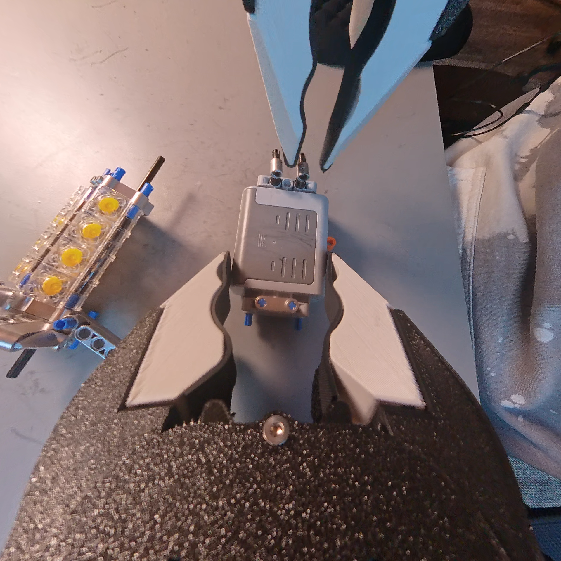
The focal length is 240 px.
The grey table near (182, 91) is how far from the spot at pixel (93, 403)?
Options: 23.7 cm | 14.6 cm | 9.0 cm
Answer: 23.7 cm
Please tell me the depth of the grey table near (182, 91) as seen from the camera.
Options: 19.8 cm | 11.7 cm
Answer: 19.8 cm
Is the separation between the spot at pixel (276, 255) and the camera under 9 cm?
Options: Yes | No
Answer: No
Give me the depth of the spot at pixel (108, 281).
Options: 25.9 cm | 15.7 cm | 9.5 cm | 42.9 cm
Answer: 15.7 cm
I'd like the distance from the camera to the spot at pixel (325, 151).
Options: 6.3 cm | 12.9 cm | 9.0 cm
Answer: 12.9 cm
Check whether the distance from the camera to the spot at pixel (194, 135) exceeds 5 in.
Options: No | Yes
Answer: Yes
